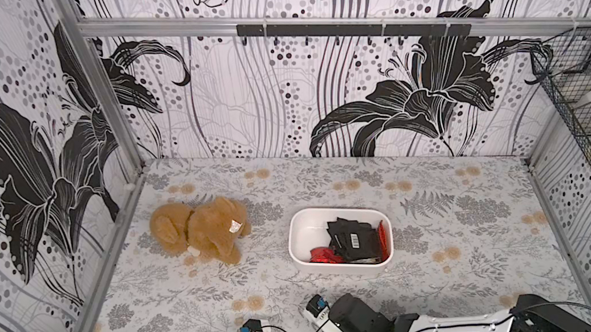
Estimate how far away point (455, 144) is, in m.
1.24
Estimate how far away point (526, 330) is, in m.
0.51
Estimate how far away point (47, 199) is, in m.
0.86
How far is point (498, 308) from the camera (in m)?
0.94
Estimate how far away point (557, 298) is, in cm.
95.6
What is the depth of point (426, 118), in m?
1.17
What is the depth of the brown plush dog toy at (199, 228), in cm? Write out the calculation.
Edge pixels: (193, 254), (205, 201)
Physical size ≈ 13.3 cm
Size in pixels = √((205 − 193)² + (254 − 201)²) = 54 px
Focal length ≈ 420 px
Depth = focal length × physical size / size in pixels = 420 × 13.3 / 54 = 103.4 cm
